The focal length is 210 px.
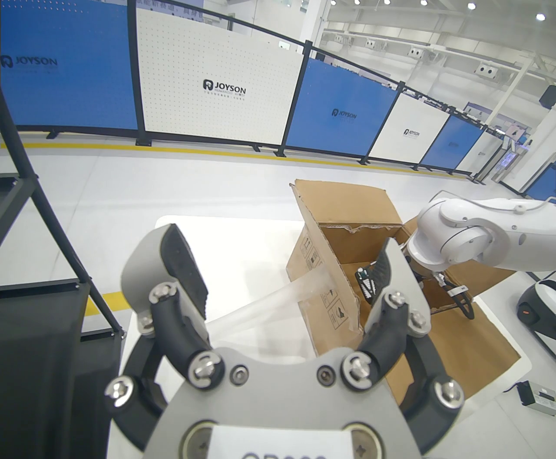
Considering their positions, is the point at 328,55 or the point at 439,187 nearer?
the point at 328,55

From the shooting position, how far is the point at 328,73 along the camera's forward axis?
218.5 centimetres

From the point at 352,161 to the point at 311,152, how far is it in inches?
30.01

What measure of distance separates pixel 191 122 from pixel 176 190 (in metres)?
0.877

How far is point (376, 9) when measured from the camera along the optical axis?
4.016 m

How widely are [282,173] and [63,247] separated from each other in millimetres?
2029

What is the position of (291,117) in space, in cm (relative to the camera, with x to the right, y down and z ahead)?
(10.0, -130.7, 238.0)

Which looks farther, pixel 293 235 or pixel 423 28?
pixel 423 28

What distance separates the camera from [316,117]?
97.65 inches

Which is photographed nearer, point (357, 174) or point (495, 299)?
point (495, 299)

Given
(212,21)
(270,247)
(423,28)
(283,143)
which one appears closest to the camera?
(270,247)

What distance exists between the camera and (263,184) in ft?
6.672

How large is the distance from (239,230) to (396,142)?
344.0 cm

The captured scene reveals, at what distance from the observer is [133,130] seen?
1.899 meters

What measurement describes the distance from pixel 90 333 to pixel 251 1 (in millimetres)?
3537

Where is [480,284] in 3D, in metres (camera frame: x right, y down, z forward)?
(0.412, 0.115, 0.409)

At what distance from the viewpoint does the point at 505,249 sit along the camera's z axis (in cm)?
29.2

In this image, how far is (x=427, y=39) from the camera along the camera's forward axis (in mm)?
4221

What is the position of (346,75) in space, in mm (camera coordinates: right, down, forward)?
(715, -1730, 2255)

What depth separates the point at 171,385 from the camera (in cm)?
31.5

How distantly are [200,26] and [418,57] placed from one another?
513.8cm

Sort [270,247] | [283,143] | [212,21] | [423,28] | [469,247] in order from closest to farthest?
[469,247]
[270,247]
[212,21]
[283,143]
[423,28]

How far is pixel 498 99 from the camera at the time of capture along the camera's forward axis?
14.997 ft
